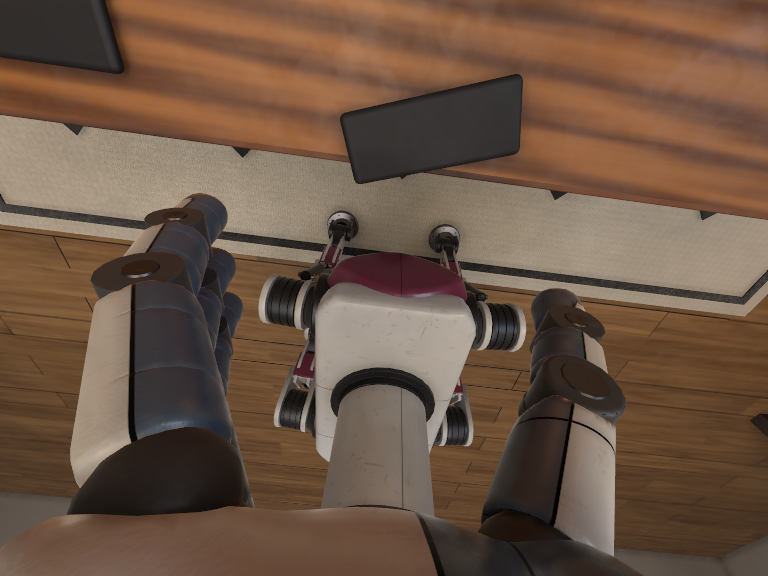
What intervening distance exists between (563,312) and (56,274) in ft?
5.35

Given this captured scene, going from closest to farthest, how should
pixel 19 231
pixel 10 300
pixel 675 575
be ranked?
pixel 19 231 < pixel 10 300 < pixel 675 575

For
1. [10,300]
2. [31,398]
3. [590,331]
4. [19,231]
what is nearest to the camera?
[590,331]

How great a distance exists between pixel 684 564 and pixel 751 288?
274.5 centimetres

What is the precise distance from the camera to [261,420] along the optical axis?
159.2cm

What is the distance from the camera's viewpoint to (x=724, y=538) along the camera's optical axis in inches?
86.78

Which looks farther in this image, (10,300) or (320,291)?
(10,300)

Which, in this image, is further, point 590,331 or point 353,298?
point 353,298

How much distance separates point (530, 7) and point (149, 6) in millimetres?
376

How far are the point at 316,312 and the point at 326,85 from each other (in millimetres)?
305

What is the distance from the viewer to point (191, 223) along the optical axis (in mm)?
93

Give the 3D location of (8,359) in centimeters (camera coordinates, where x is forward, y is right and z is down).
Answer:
(139.5, -173.2, 33.0)

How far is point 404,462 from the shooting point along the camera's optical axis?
1.367 ft

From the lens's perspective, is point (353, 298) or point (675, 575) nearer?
point (353, 298)

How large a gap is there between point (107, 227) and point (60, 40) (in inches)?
35.08

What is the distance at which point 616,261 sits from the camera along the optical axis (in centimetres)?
98.8

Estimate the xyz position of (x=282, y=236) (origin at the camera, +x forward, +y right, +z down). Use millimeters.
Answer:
(982, -329, -167)

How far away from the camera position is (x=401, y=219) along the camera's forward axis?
3.070 feet

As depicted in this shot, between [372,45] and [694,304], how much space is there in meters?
1.38

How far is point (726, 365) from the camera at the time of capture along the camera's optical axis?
4.114 ft

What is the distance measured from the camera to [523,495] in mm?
60

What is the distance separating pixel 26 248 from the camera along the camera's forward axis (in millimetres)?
1064

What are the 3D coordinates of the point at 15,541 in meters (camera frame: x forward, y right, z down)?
(0.029, -0.035, 0.024)
